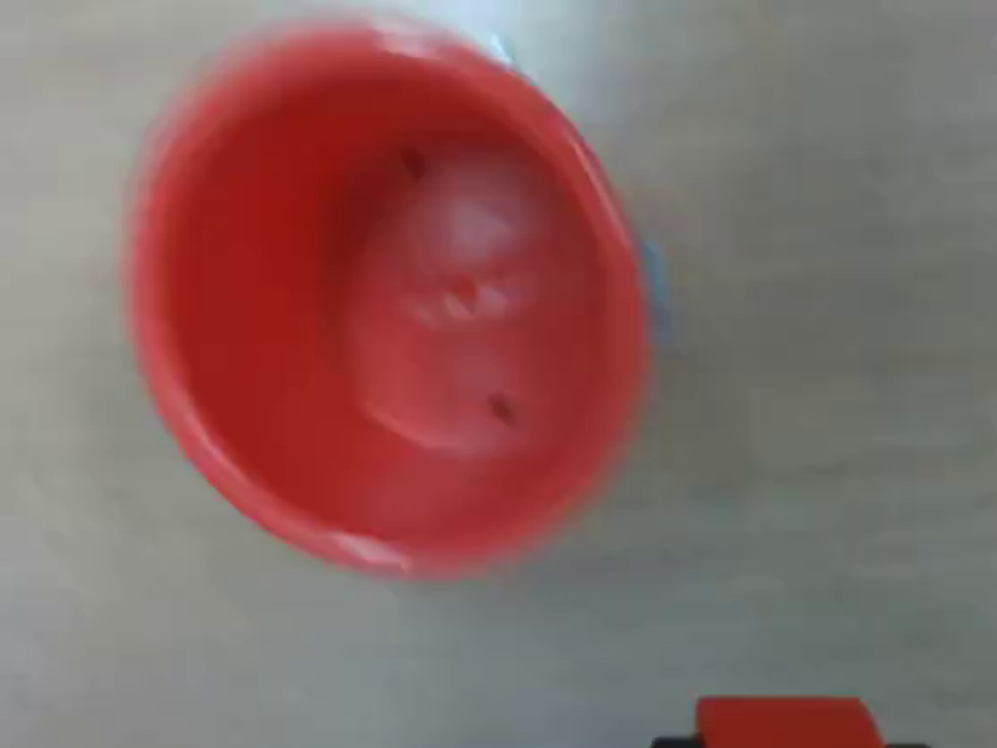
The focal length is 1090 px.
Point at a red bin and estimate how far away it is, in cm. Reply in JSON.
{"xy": [387, 299], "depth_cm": 26.7}
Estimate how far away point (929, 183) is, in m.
0.251
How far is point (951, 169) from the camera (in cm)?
25.0
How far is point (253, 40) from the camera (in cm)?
26.3
